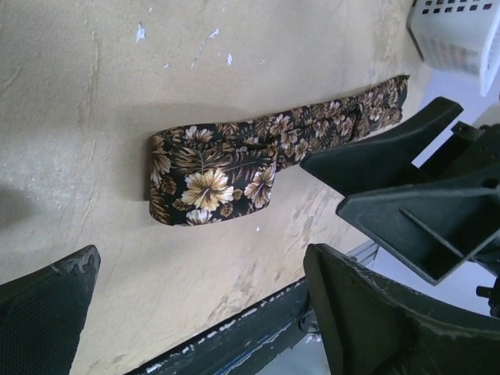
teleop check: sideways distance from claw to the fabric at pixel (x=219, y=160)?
0.5 cm to the right.

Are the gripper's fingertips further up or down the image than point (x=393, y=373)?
Up.

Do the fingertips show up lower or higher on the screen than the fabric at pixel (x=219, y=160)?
Lower.

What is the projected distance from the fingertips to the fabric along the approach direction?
About 5.4 cm.

